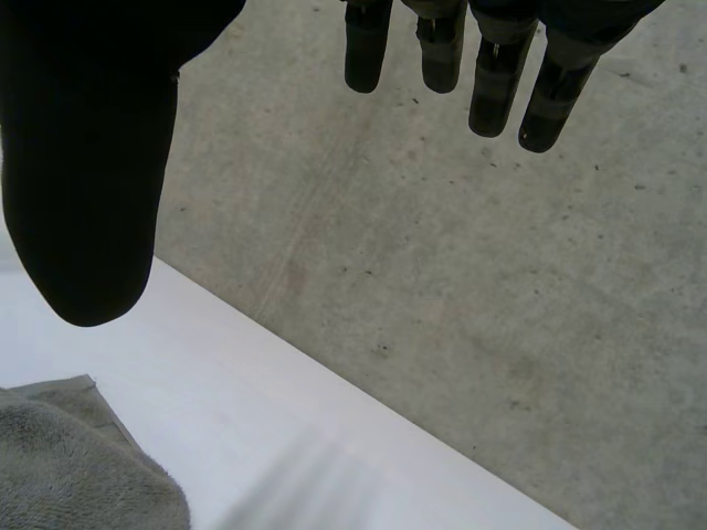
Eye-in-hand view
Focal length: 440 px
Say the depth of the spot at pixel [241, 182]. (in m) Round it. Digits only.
0.73

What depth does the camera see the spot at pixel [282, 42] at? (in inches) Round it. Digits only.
27

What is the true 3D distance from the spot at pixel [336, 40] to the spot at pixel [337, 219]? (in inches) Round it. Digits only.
11

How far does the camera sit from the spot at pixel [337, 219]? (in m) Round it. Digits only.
0.68

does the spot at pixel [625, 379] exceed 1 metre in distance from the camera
No.

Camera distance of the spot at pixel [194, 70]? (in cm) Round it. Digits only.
74

